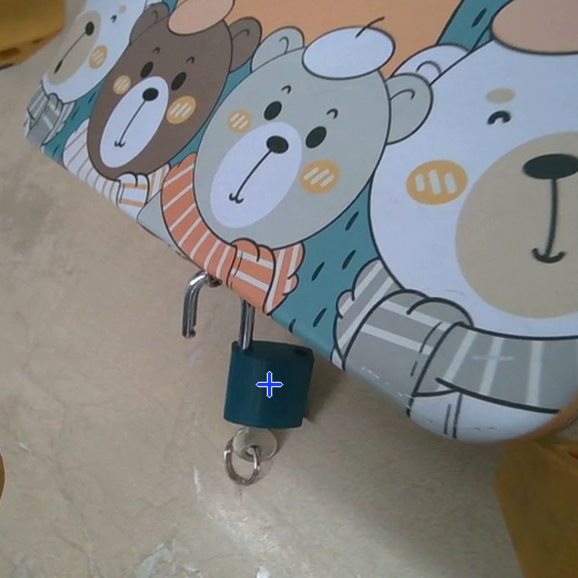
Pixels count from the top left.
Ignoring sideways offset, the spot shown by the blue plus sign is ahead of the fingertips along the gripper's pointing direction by 44 millimetres.
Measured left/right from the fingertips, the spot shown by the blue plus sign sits 5 millimetres to the right.
